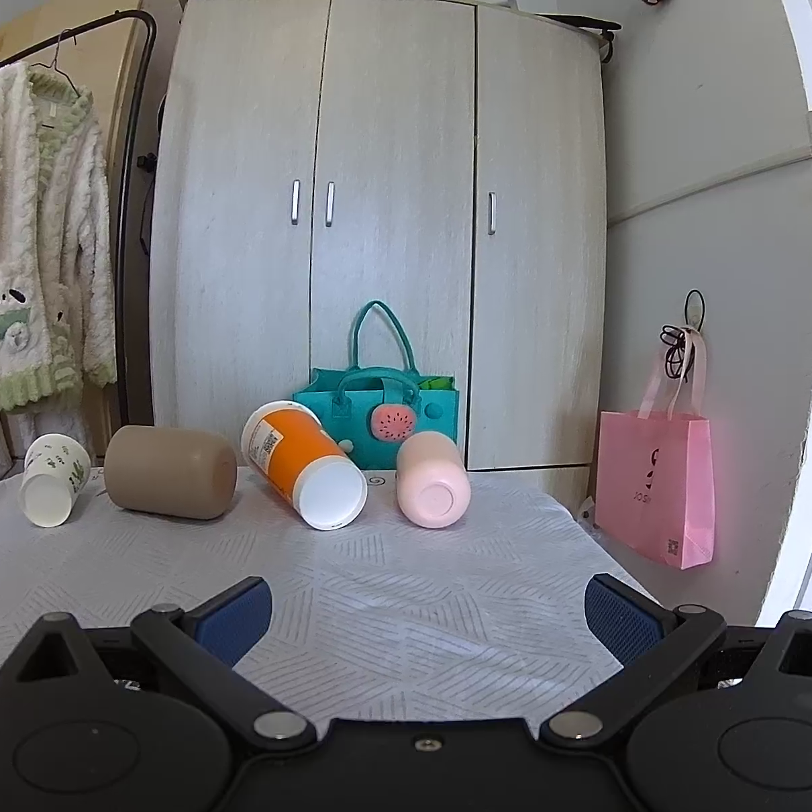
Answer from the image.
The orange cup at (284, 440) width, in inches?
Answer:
Roughly 2.5 in.
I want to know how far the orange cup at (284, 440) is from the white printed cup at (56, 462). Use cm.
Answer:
Approximately 22.0 cm.
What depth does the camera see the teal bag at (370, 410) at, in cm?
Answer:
Around 87.8 cm.
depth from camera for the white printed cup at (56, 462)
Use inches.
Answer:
About 14.2 in from the camera.
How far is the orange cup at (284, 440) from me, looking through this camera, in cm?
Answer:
That's 42.2 cm.
